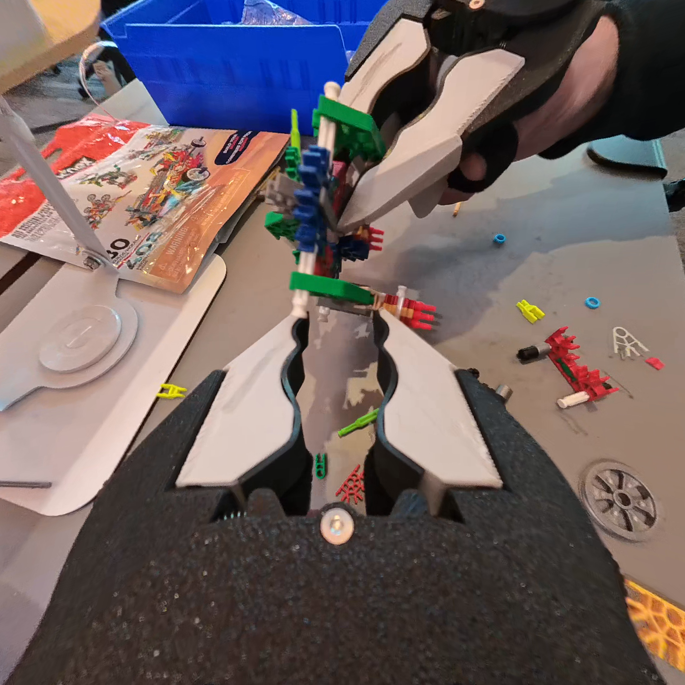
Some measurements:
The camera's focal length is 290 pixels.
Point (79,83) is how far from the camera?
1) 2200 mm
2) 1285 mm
1

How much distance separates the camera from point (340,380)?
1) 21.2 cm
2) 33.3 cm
1

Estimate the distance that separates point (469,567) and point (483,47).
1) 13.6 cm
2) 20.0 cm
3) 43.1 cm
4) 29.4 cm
2

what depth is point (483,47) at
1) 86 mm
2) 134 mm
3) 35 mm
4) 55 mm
2

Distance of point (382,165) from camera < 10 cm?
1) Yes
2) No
2

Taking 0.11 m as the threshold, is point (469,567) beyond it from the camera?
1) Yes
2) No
2

